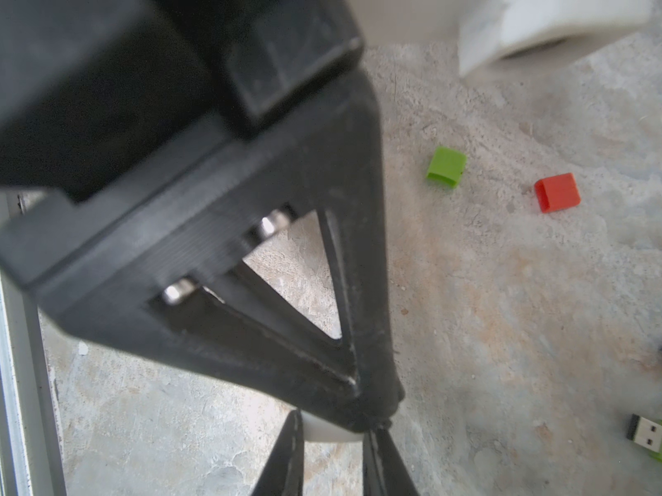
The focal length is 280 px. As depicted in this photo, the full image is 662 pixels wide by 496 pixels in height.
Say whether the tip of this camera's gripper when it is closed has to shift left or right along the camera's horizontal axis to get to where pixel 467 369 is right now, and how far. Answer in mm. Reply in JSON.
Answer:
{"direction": "right", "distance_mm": 72}

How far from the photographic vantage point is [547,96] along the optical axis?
0.171 m

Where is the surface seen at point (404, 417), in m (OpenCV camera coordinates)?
(0.039, 0.085, 0.144)

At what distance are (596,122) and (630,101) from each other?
0.073 feet

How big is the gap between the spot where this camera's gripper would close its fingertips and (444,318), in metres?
0.088

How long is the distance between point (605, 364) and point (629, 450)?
0.038 metres

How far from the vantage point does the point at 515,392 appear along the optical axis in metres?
0.142

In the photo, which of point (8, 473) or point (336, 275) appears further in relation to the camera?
point (8, 473)

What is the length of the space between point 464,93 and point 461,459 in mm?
195

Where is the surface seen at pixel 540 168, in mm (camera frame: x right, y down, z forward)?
(121, -42, 163)

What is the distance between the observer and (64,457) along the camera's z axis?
15.8 cm

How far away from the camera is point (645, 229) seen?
151mm

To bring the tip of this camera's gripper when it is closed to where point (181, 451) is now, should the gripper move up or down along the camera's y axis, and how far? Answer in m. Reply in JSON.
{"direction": "down", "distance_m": 0.051}

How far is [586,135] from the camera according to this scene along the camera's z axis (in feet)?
0.539

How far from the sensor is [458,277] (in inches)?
6.15

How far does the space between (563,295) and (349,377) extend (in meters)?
0.138

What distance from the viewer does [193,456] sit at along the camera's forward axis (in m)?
0.151

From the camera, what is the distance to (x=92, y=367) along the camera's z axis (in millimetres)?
167

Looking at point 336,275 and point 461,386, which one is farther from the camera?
point 461,386

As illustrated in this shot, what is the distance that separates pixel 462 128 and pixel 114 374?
25.2 cm

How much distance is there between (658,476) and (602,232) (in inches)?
4.49

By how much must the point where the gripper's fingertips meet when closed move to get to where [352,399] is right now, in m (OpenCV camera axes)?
(0.005, -0.014, -0.013)

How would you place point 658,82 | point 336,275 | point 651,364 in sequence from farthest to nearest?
1. point 658,82
2. point 651,364
3. point 336,275

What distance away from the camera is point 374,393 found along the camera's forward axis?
80 mm

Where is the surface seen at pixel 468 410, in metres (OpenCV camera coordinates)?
(0.072, 0.080, 0.142)

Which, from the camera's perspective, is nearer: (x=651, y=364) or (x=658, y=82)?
(x=651, y=364)

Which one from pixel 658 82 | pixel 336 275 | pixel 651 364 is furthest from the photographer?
pixel 658 82
